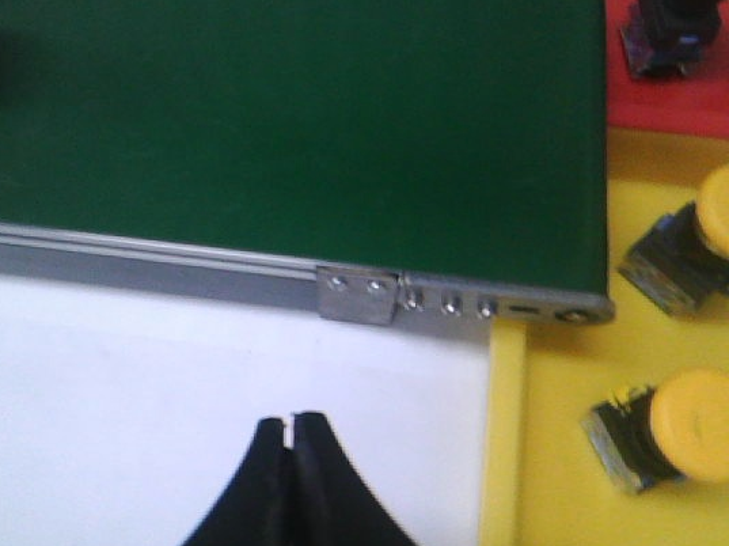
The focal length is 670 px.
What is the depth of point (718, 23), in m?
0.32
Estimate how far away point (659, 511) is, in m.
0.29
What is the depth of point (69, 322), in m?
0.33
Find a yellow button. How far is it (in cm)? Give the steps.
Location: (691, 404)
Edge pixels: (689, 370), (689, 477)
Span in pixels = 477 - 370 = 107 px
Real span: about 3.6 cm
Distance from the camera = focal length * real span / span in pixels = 670 * 3.6 / 107 = 22.5 cm
